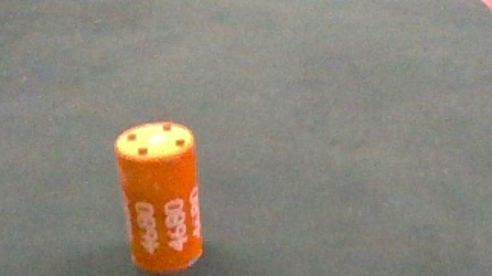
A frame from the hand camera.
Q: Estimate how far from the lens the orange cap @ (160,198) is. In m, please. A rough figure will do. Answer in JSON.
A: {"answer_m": 0.35}
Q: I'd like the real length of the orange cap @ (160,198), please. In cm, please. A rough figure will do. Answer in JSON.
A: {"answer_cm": 9}
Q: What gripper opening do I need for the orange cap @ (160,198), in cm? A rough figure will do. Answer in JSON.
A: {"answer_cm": 4}
